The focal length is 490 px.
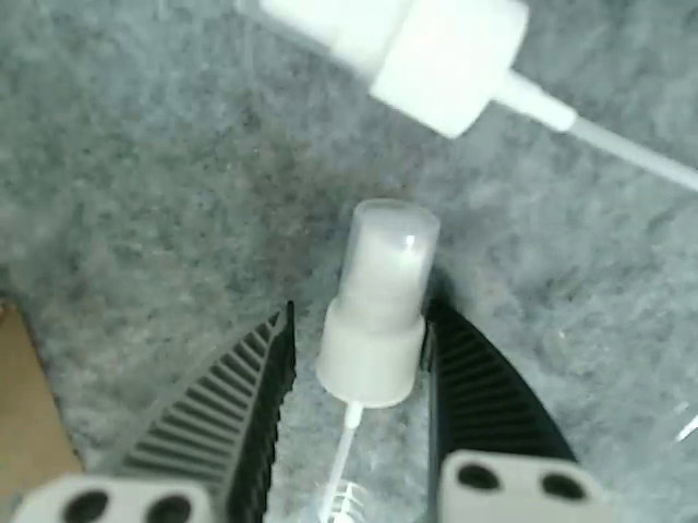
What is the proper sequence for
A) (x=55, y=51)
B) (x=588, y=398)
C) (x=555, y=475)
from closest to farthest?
(x=555, y=475) → (x=55, y=51) → (x=588, y=398)

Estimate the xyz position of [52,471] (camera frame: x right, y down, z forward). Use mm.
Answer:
(-84, 59, 140)

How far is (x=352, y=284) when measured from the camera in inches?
4.43

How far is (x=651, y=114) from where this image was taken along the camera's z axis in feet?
0.38

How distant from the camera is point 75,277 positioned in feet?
0.42

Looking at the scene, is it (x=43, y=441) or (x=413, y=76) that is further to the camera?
(x=43, y=441)

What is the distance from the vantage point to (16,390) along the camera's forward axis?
125mm

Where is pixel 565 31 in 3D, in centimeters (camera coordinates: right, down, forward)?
(4.7, -5.1, 10.7)

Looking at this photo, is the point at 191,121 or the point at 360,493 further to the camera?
the point at 360,493

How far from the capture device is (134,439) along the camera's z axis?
0.285 feet

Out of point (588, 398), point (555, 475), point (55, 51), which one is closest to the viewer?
point (555, 475)

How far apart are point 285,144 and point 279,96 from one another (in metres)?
0.01

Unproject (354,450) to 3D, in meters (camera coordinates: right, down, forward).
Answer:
(0.003, 0.060, 0.157)

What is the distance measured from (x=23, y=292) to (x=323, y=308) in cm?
7.9

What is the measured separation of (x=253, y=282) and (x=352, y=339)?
33mm

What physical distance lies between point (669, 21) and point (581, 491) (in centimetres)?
9.9

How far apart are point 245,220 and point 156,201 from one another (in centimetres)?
2.2

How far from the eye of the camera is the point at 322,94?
0.11 meters

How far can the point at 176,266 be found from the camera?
0.13 metres

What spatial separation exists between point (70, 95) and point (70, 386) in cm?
8.3

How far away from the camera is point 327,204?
12.1cm

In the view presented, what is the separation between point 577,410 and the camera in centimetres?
15.3
